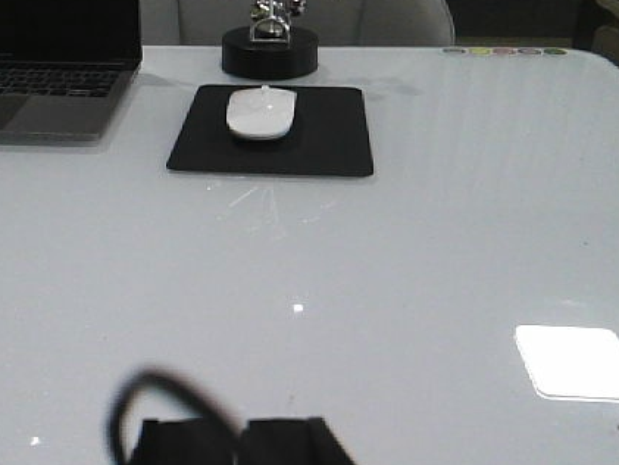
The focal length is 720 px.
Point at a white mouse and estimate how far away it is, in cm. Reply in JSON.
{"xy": [260, 112], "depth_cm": 61.3}
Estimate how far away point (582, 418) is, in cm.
33.8
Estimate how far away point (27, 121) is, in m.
0.636
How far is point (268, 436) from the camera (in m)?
0.104
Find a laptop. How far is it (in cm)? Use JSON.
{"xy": [2, 41], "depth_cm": 78.2}
